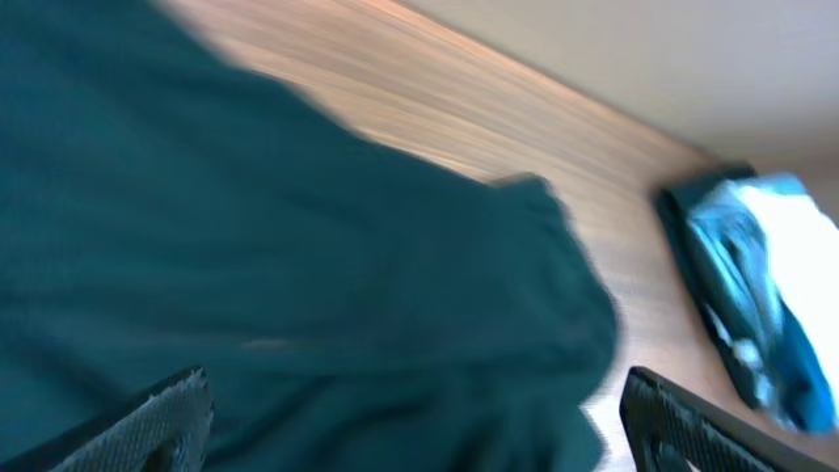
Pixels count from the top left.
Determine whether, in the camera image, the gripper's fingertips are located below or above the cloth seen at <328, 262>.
below
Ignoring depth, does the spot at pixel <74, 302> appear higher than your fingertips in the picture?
yes
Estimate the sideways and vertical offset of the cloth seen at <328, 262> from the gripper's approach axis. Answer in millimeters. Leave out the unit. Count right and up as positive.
(-58, -63)
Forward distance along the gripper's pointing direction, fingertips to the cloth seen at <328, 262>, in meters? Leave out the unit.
0.168
